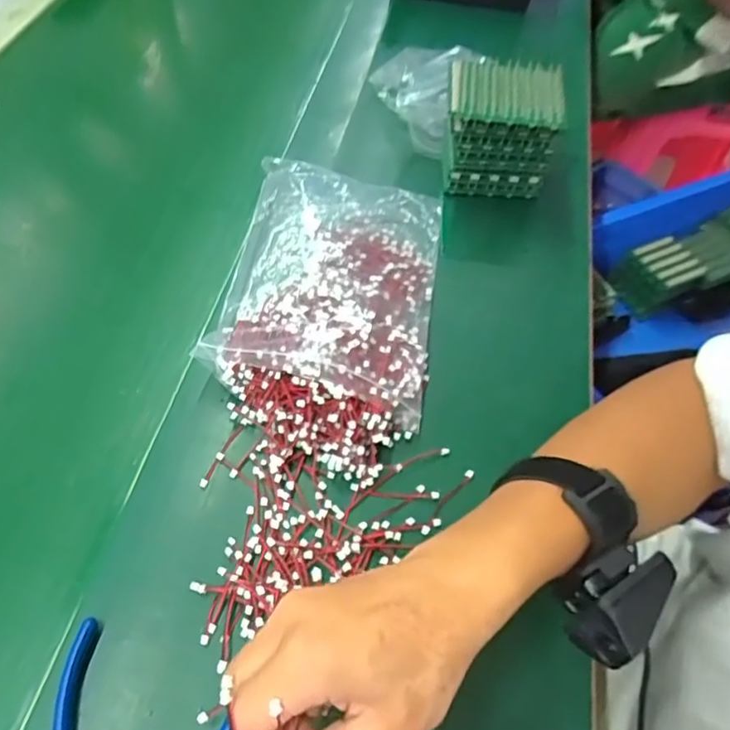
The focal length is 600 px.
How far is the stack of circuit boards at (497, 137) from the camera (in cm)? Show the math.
Opposite edges: (506, 61), (506, 199)
Real span ≈ 12.4 cm
Span in the image = 199 - 61 = 138 px
Distance from the camera = focal length · real span / span in the image = 600 · 12.4 / 138 = 53.9 cm
